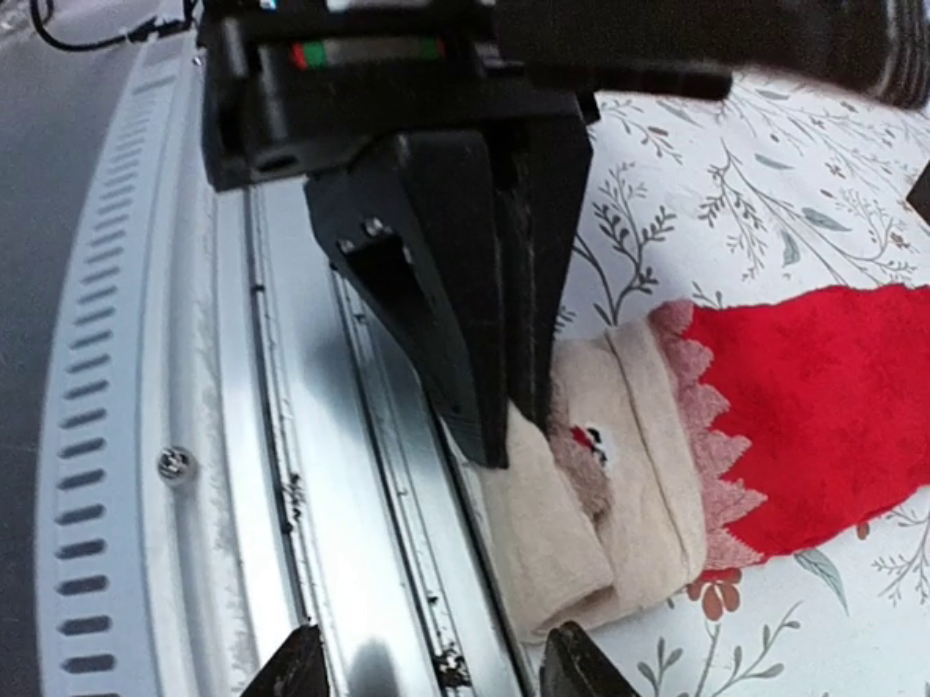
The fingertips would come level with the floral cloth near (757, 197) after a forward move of 16.5 centimetres.
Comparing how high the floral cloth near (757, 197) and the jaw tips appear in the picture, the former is higher.
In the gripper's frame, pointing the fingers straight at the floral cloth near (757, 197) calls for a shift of 15.5 centimetres right and 7.3 centimetres up.
